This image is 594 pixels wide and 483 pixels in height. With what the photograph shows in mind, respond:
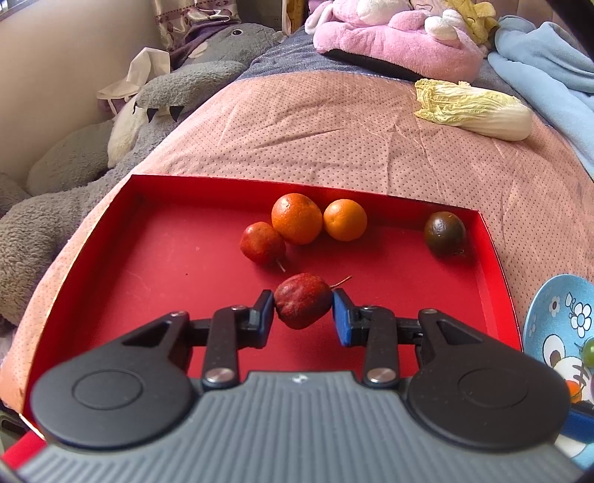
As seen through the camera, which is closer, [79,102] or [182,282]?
[182,282]

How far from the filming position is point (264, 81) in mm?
421

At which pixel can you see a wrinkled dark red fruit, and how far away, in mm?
(297,312), 139 mm

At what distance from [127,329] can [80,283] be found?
0.056 metres

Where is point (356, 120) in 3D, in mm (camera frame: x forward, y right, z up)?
(346, 74, 145)

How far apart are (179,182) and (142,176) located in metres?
0.041

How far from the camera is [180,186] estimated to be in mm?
230

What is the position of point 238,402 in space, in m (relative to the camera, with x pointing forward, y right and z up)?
(0.051, -0.014, -0.039)

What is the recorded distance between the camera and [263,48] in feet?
3.101

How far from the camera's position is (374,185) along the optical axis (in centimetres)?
27.0

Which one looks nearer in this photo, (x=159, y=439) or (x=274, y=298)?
(x=159, y=439)

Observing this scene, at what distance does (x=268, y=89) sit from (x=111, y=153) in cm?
61.7

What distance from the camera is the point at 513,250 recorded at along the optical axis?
0.218 meters

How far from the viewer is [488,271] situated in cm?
18.9

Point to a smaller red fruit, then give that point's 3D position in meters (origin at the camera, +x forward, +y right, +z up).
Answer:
[262,242], at (0.192, -0.027, -0.010)

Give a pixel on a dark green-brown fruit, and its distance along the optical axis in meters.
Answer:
[444, 233], 0.200 meters

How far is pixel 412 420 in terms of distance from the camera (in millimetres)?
45

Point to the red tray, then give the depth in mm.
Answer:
[167,268], 199 mm

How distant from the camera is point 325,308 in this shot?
144 millimetres

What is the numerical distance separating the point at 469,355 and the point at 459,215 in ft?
0.628
